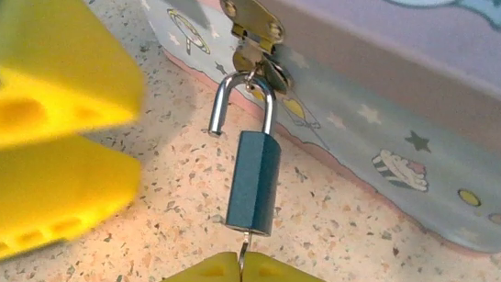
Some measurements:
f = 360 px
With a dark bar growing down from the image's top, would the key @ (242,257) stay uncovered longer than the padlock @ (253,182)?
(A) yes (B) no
A
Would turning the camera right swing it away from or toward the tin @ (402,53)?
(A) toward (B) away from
A
